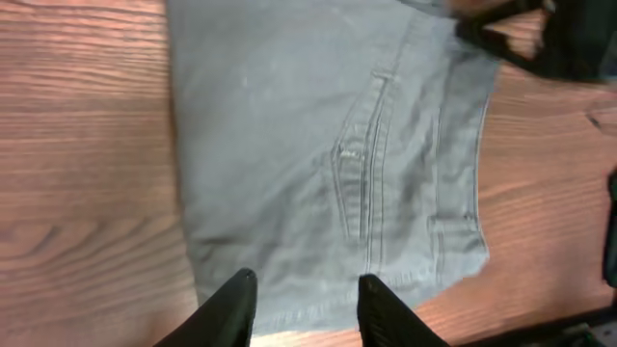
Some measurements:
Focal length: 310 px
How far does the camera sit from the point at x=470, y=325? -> 38.2 cm
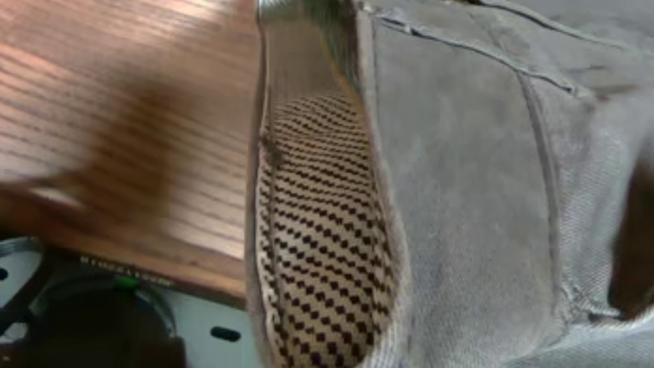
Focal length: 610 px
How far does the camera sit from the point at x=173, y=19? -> 31.1 cm
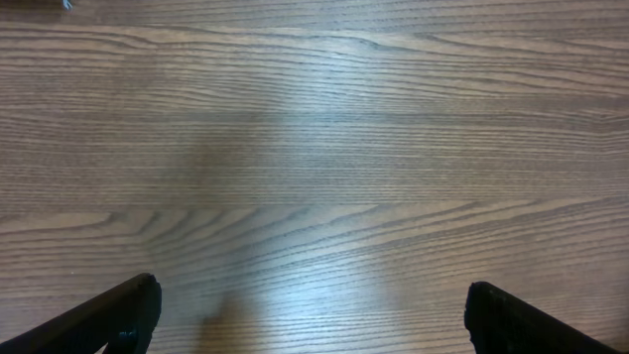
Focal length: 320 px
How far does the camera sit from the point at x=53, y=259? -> 29.9 cm
